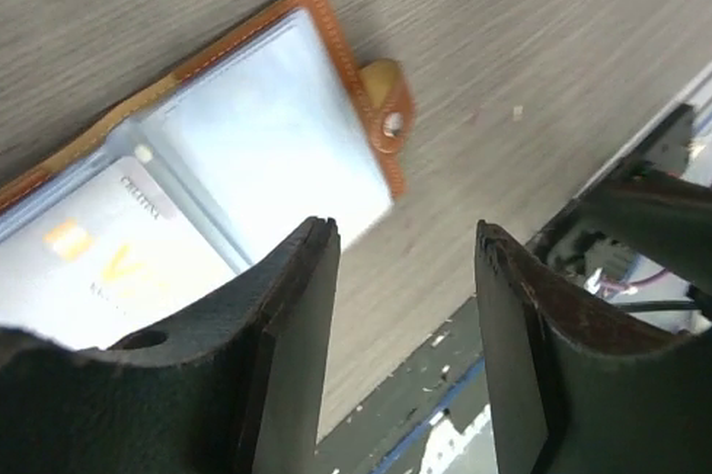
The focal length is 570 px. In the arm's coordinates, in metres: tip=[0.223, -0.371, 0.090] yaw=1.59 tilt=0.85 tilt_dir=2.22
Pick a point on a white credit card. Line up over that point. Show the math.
White credit card: pixel (112, 259)
Where the gripper would land: (264, 151)
Gap right in the image: about -0.053 m
Gap up in the image: about -0.022 m
Image right, in the arm's axes = (cos(yaw), sin(yaw)) = (cos(1.59), sin(1.59)) = (-0.019, 1.000)
Image up, in the arm's axes = (-sin(yaw), cos(yaw)) = (-1.000, -0.019)
Move = gap right * image right + gap up * image up = -0.053 * (-0.019, 1.000) + (-0.022) * (-1.000, -0.019) = (0.023, -0.053) m
Target = tip + move = (0.223, -0.371) + (0.023, -0.053) = (0.246, -0.424) m
Distance to move = sqrt(0.023^2 + (-0.053)^2) = 0.058 m
Lined up already (within 0.02 m)? 0.058 >= 0.02, so no
